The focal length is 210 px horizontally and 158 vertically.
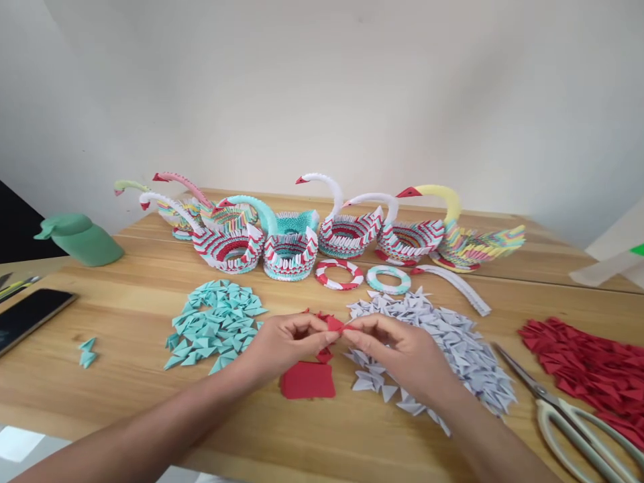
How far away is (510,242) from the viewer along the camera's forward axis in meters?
0.478

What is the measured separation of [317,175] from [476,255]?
377 millimetres

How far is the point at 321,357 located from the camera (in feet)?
0.985

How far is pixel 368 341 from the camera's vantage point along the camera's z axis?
23.4 centimetres

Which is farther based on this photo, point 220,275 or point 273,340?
point 220,275

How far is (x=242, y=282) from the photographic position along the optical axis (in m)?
0.396

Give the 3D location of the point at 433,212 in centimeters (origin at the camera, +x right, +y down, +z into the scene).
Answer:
(31.4, -11.0, 66.2)

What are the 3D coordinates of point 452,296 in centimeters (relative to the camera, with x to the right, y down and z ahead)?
(24.8, 14.0, 45.3)

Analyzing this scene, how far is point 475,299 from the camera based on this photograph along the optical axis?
1.412 feet

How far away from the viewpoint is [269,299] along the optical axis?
0.372m

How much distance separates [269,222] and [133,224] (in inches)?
17.99

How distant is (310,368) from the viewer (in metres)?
0.288

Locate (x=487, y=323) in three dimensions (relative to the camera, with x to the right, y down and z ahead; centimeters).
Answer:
(27.6, 18.5, 40.6)

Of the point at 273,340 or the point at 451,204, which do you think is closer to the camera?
the point at 273,340

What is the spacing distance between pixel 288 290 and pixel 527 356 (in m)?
0.382

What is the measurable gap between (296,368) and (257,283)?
0.619 feet

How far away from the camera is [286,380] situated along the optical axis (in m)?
0.270

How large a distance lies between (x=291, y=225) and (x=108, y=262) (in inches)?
16.39

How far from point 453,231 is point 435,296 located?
17.4 centimetres

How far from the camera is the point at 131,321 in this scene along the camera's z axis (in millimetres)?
300
